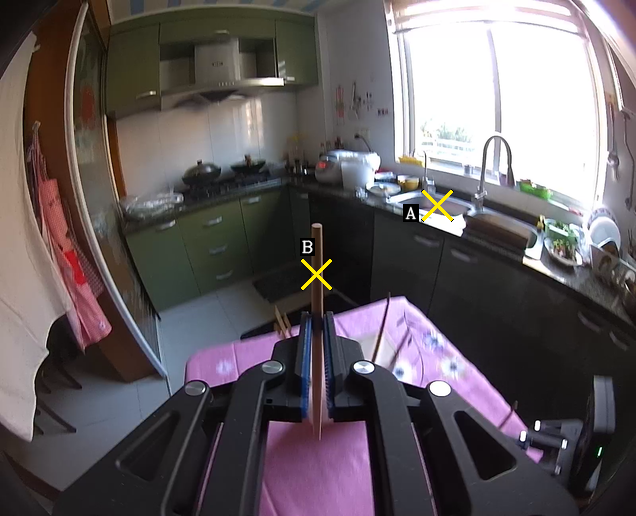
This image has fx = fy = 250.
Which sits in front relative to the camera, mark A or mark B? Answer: mark B
